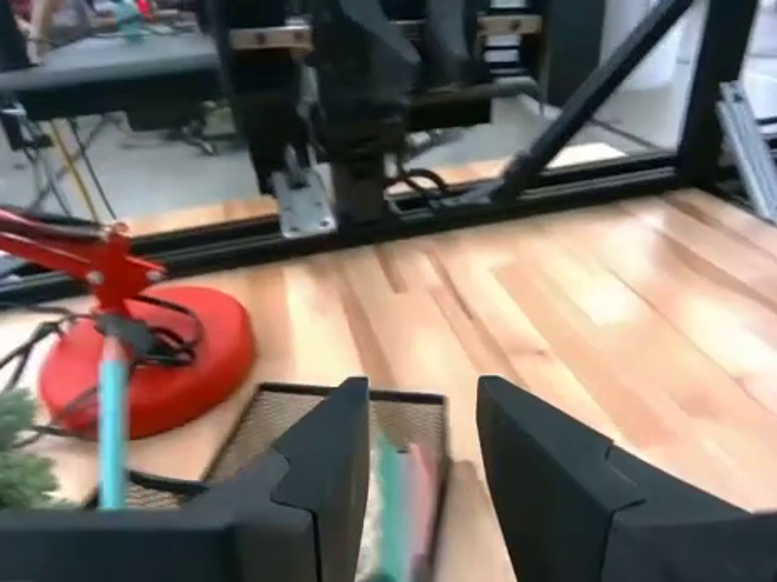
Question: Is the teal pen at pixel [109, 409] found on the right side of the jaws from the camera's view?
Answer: no

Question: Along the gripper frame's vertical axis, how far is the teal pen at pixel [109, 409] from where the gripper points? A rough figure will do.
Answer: down 4 cm

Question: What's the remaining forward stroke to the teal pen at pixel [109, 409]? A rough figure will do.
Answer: 6 cm

